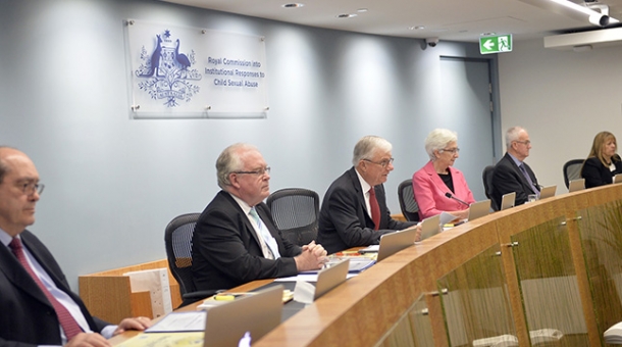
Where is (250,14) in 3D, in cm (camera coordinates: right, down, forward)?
(-55, -143, 738)

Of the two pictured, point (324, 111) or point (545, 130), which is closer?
point (324, 111)

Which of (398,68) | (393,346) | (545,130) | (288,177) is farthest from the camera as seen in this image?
(545,130)

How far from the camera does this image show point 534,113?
37.8 feet

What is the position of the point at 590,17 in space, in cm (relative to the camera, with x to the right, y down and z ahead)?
(240, -133, 702)

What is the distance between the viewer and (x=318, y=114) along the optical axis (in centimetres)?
834

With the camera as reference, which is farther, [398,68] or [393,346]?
[398,68]

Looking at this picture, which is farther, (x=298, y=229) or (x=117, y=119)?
(x=117, y=119)

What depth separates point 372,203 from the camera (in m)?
5.06

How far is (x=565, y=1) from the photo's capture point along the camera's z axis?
20.8 feet

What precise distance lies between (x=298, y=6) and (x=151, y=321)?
15.9 ft

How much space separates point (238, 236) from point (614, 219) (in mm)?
2586

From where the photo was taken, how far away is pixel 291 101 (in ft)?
26.0

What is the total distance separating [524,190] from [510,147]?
0.45 metres

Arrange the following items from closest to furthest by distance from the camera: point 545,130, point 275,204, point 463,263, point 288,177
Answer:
point 463,263
point 275,204
point 288,177
point 545,130

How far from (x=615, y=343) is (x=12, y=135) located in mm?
3767

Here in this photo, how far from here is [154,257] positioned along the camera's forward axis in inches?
249

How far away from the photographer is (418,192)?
19.5ft

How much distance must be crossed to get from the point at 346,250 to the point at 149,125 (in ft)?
8.17

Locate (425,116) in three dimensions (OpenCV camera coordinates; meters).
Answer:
(1.42, -0.70, 10.11)

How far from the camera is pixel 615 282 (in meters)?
4.77

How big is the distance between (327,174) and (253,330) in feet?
21.6

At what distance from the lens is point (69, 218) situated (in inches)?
220
